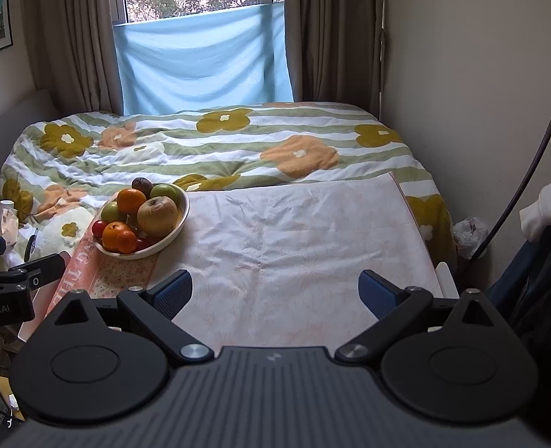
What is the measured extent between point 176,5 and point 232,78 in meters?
0.641

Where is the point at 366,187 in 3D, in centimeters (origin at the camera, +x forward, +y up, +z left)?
(55.2, 7.6, -19.4)

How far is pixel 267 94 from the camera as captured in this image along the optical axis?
5.419 feet

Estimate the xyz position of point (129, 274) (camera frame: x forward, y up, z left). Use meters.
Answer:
(0.408, -0.089, 0.247)

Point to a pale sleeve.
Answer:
(540, 211)

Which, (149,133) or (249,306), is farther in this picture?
(149,133)

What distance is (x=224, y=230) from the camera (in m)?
0.477

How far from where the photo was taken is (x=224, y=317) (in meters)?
0.357

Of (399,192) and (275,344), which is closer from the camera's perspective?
(275,344)

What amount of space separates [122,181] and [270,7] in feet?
4.310

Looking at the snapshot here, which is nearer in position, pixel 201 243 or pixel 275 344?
pixel 275 344

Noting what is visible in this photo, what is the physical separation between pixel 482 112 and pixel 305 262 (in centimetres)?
84.2

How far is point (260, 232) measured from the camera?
1.544ft

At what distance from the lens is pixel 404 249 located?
42.2 centimetres

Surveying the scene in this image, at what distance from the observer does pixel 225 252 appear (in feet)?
1.444

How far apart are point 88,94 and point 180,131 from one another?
2.815 feet

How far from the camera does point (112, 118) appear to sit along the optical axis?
138.1 centimetres

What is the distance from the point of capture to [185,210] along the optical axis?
18.77 inches
